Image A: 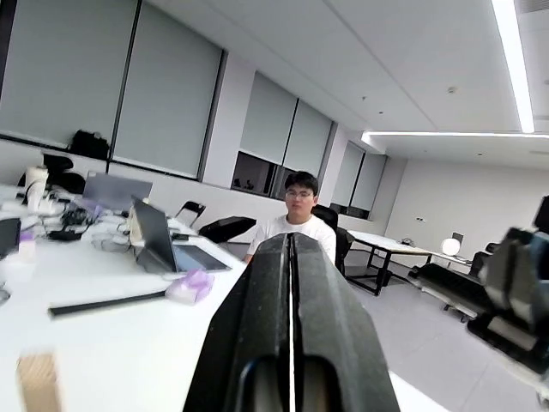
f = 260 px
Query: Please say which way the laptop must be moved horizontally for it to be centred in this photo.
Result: right
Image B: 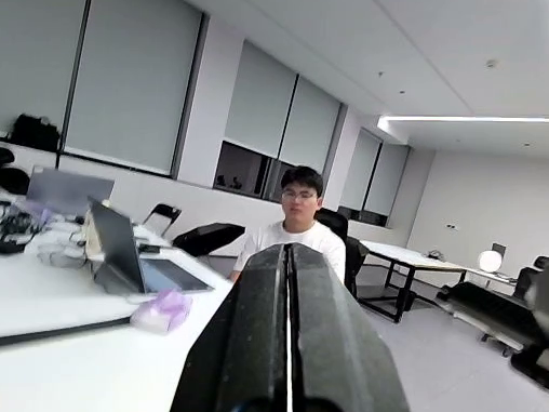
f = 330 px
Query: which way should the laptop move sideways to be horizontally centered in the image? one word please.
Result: right
